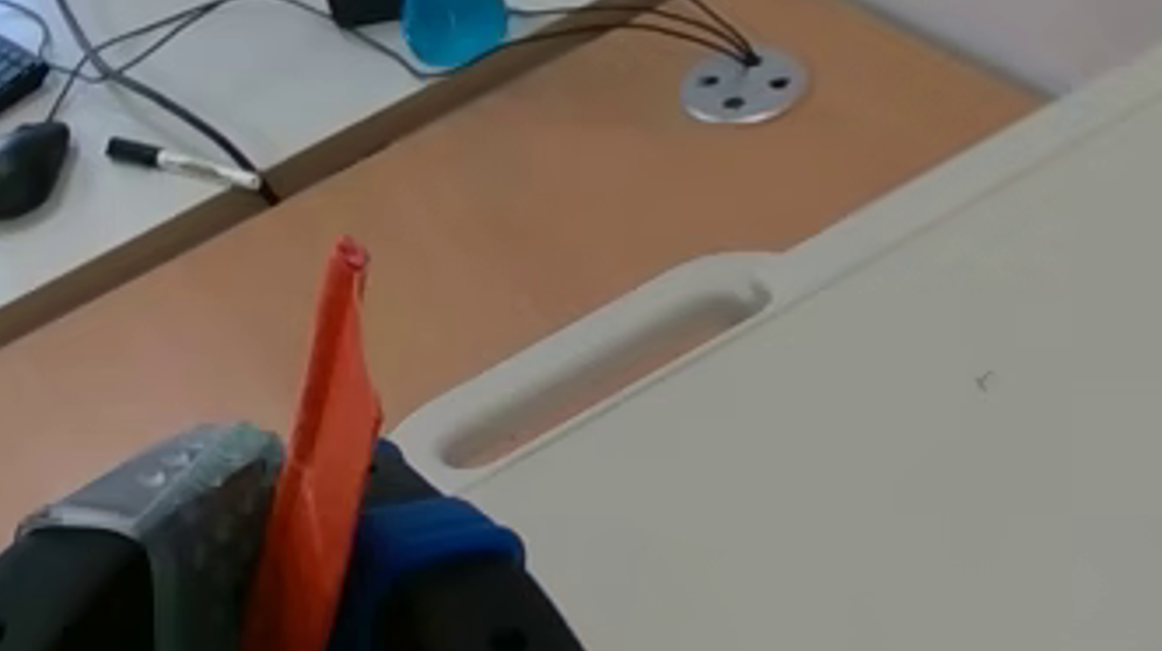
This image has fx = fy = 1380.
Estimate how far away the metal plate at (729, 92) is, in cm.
82.6
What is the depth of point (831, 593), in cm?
31.6
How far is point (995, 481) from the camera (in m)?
0.324
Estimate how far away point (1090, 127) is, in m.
0.397
